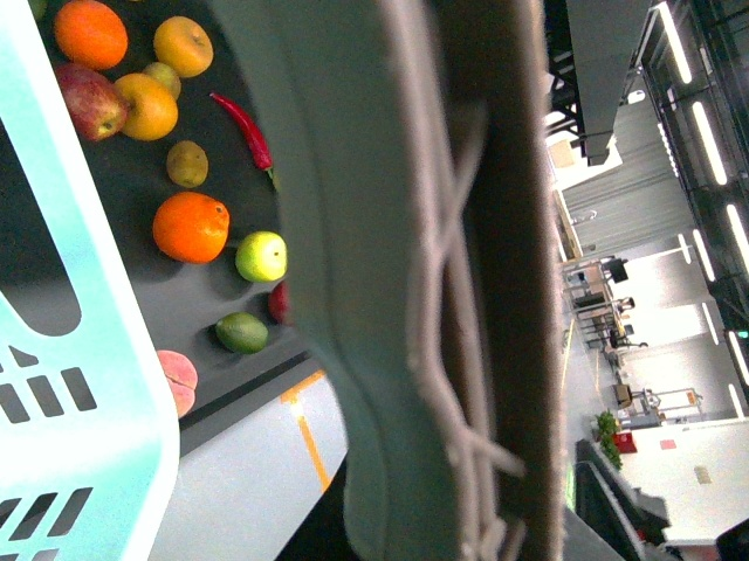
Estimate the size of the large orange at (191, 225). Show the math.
Actual size ~ 8.8 cm
Edges: (180, 259), (202, 194)
Size in pixels = sqrt((202 - 180)**2 + (259 - 194)**2) = 69 px
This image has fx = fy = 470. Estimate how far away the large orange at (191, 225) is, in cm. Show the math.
Distance from the camera = focal length * actual size / size in pixels = 470 * 8.8 / 69 = 59.9 cm
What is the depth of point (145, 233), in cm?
58.4
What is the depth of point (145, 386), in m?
0.21
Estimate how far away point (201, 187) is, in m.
0.69
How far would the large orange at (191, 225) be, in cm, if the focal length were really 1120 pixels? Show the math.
Distance from the camera = focal length * actual size / size in pixels = 1120 * 8.8 / 69 = 142.8 cm
